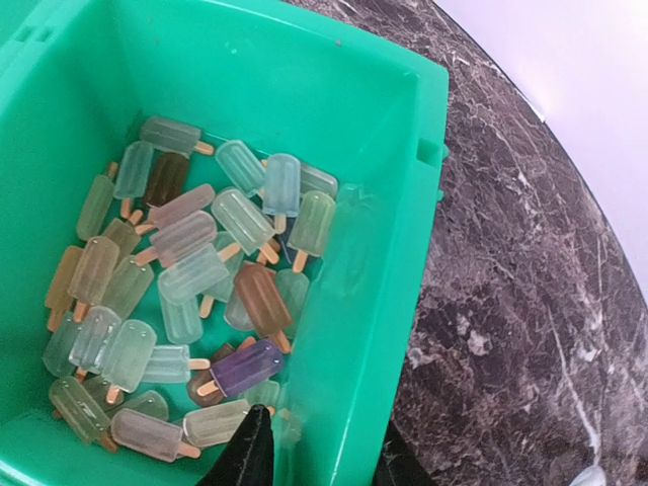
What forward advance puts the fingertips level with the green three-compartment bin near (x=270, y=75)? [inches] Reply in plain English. The green three-compartment bin near (x=270, y=75) lies ahead of the gripper tips, along the gripper axis, by 2.1 in.
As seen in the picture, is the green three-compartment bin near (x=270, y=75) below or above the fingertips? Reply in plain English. The green three-compartment bin near (x=270, y=75) appears above the fingertips in the picture.
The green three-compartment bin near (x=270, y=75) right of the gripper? No.
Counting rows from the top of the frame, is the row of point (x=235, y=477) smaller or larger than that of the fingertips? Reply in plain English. The row number is larger for point (x=235, y=477).
